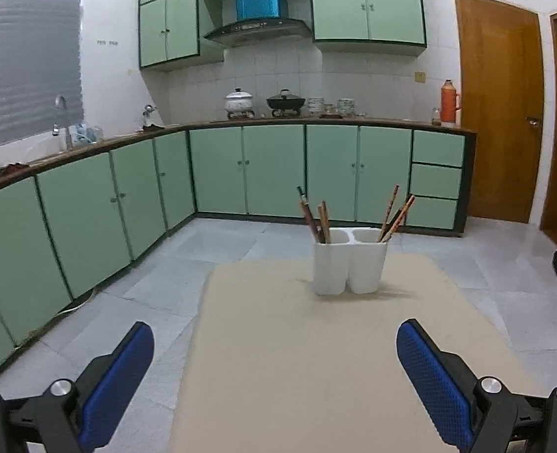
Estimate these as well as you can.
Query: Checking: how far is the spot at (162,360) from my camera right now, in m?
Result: 1.07 m.
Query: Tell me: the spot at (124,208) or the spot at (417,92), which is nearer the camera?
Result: The spot at (124,208).
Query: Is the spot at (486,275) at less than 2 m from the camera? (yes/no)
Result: Yes.
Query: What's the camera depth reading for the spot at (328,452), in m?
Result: 0.30 m.
